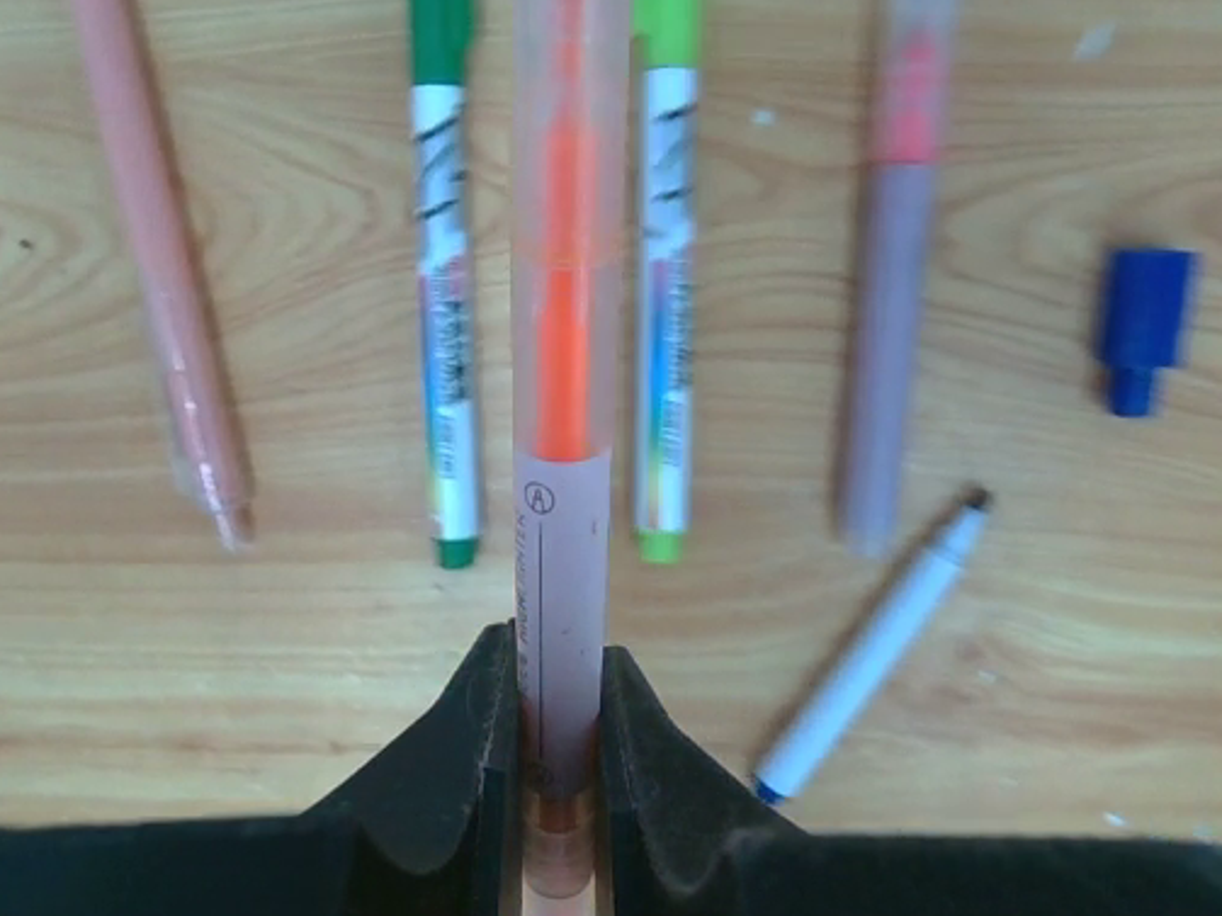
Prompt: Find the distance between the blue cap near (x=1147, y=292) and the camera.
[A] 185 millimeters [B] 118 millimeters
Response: A

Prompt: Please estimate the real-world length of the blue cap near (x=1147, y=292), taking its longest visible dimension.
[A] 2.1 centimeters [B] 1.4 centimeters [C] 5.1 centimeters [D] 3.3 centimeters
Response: D

